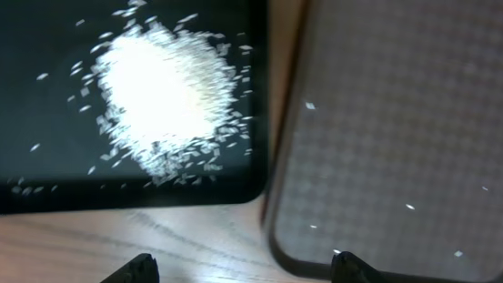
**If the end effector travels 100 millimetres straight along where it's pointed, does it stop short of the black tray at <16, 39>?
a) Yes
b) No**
a) Yes

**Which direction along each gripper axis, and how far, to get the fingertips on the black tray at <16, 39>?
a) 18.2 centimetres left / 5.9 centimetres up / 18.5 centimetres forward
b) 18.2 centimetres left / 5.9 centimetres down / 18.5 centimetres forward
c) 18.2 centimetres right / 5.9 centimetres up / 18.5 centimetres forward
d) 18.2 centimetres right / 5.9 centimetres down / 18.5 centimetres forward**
a) 18.2 centimetres left / 5.9 centimetres up / 18.5 centimetres forward

